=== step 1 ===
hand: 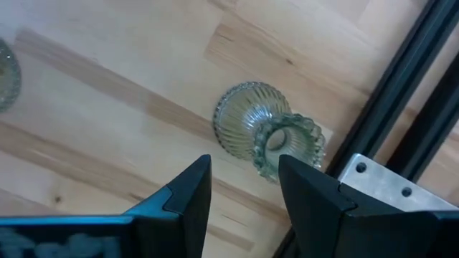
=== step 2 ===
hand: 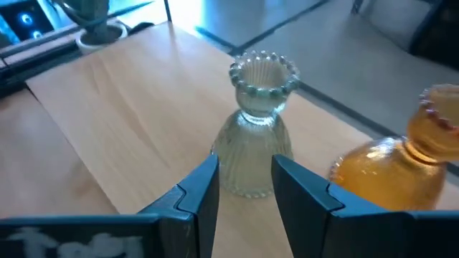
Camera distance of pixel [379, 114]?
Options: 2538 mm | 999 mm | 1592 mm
1592 mm
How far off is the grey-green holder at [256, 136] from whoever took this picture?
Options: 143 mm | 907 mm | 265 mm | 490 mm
143 mm
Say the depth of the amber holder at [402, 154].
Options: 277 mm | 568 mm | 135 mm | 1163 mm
135 mm
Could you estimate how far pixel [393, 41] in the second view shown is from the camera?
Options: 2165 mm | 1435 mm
2165 mm
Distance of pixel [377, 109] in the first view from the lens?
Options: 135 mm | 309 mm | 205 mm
205 mm
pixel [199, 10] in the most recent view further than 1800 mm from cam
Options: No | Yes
Yes
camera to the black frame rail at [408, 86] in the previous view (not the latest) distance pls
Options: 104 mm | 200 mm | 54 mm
200 mm
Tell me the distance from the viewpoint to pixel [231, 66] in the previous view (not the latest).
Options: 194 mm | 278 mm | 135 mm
194 mm
